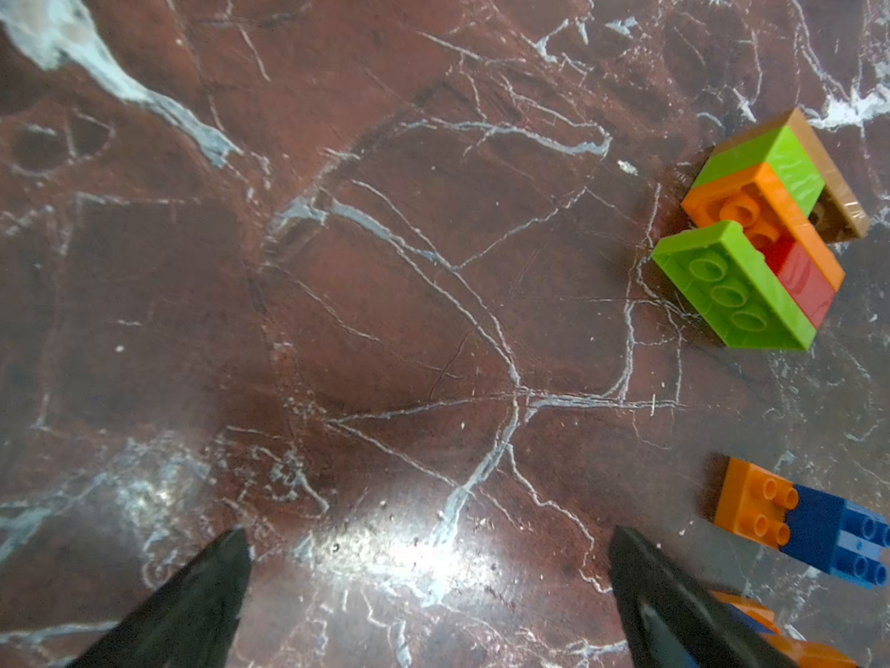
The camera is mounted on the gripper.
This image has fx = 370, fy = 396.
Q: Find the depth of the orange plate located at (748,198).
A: Roughly 5.9 inches
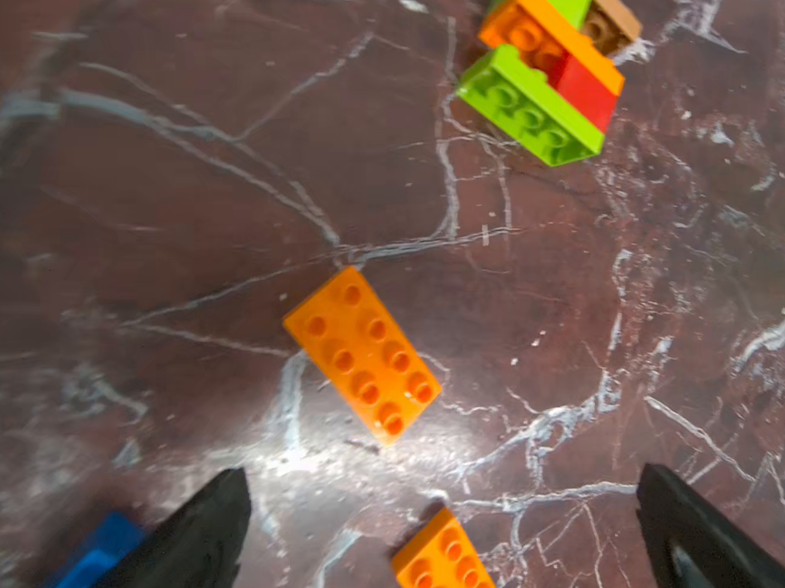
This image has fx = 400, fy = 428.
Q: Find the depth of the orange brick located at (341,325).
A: Roughly 5.9 inches
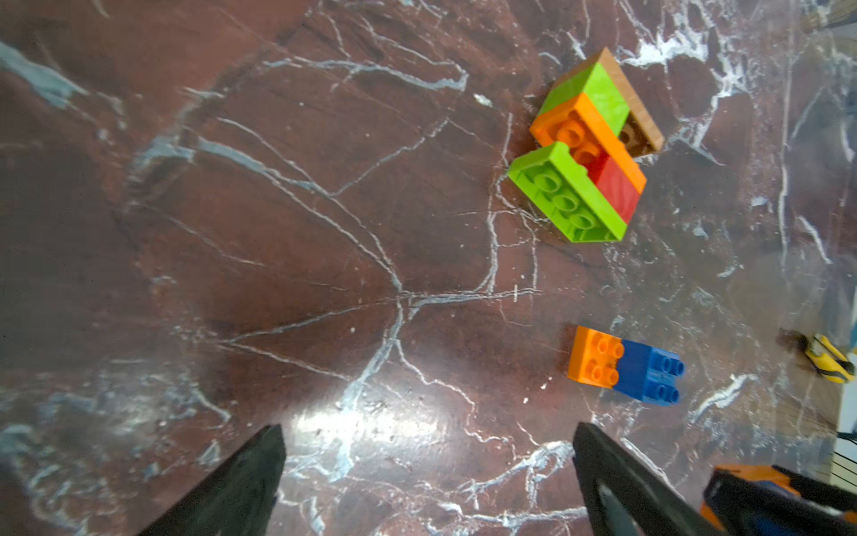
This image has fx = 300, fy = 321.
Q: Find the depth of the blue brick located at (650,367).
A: Roughly 7.2 inches
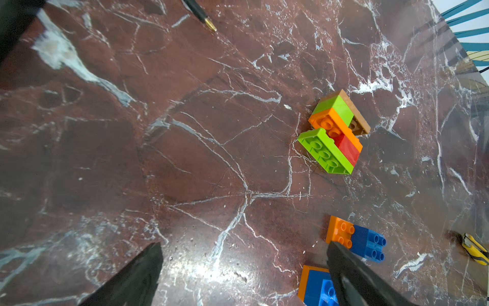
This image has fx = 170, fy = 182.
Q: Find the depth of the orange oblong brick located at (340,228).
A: Roughly 8.2 inches
